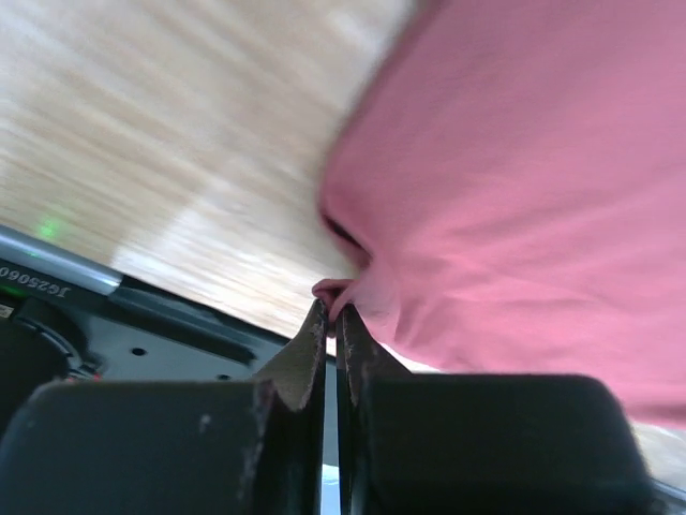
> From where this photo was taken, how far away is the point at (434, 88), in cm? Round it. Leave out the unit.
12
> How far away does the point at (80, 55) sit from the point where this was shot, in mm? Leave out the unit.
103
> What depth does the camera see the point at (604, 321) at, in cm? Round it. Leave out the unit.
20
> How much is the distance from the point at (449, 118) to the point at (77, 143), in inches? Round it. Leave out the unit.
4
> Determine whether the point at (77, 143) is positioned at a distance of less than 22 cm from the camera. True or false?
true
